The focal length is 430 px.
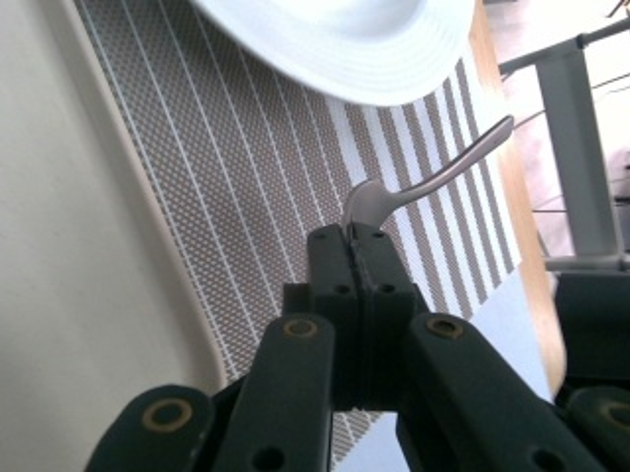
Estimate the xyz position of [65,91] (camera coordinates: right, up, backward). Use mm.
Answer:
(-67, 39, -113)

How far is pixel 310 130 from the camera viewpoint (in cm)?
17.9

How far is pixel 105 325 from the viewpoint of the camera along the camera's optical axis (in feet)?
0.388

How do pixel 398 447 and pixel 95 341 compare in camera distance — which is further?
pixel 398 447

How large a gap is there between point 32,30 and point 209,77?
0.175ft

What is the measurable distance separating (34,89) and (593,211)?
2.115 meters

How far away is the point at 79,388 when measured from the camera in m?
0.113

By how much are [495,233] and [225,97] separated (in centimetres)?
21.9

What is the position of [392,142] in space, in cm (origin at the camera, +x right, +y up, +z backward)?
(4.0, 4.8, -21.9)

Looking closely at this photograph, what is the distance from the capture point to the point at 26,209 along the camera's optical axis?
0.107 m

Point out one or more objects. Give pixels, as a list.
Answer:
- metal spoon (432, 183)

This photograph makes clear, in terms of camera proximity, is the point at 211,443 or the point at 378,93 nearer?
the point at 211,443

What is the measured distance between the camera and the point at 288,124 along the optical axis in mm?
171

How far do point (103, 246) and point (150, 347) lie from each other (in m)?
0.033

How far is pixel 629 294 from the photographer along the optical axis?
67.05 inches

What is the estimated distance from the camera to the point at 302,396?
0.188 feet

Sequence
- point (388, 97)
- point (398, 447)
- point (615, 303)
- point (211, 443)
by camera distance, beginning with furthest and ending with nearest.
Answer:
point (615, 303) > point (398, 447) > point (388, 97) > point (211, 443)

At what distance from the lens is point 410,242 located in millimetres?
226
